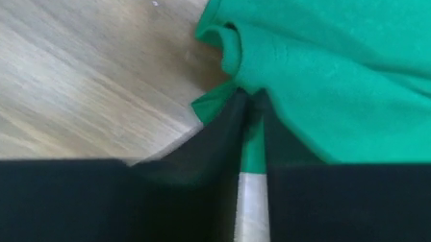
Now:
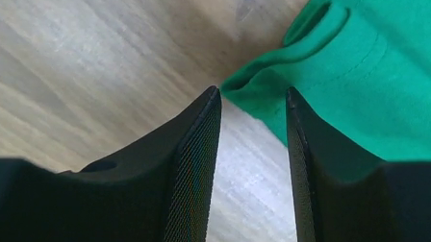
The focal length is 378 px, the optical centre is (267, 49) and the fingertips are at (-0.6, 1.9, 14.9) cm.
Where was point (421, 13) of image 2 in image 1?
out of view
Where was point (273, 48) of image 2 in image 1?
[187, 42]
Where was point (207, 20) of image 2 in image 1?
[123, 27]
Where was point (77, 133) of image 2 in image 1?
[25, 146]
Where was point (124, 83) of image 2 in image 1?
[60, 93]
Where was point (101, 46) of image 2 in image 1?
[34, 65]
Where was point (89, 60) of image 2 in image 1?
[25, 79]
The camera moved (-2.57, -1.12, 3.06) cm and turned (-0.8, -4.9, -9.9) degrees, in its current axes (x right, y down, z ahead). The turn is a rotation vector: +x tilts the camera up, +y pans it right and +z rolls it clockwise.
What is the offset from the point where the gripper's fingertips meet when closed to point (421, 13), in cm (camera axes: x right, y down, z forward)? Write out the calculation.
Match in image 1: out of view, so can't triangulate
Depth ~ 17.7 cm
Right of the camera = (x - centre x) * depth / focal length = (421 - 267) * 17.7 / 378 = 7.2 cm
Down from the camera = (y - centre y) * depth / focal length = (13 - 49) * 17.7 / 378 = -1.7 cm
Offset = (right, down, depth) - fingertips = (7.2, -1.7, 17.7) - (-0.6, 1.9, 14.9) = (7.8, -3.6, 2.8) cm
Between the fingers? no
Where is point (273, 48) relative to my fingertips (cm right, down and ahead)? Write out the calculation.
Match in image 1: (187, 42)
Lens distortion: small
Corrected for the turn = (187, 42) rotated by (0.8, 4.9, 9.9) degrees = (223, 26)
Parallax in x = 223 - 273 = -50 px
Pixels from centre = 223 - 267 = -44 px
Depth = (focal length * move right - pixels from centre * move ahead) / parallax = (378 * (-2.57) - (-44) * 3.06) / (-50) = (-971.46 - (-134.64)) / (-50) = -836.82 / (-50) = 16.7 cm
Right of the camera = (x - centre x) * depth / focal length = (273 - 267) * 16.7 / 378 = 0.3 cm
Down from the camera = (y - centre y) * depth / focal length = (48 - 49) * 16.7 / 378 = 0.0 cm
Offset = (right, down, depth) - fingertips = (0.3, 0.0, 16.7) - (-0.6, 1.9, 14.9) = (0.9, -1.9, 1.8) cm
Between the fingers? no
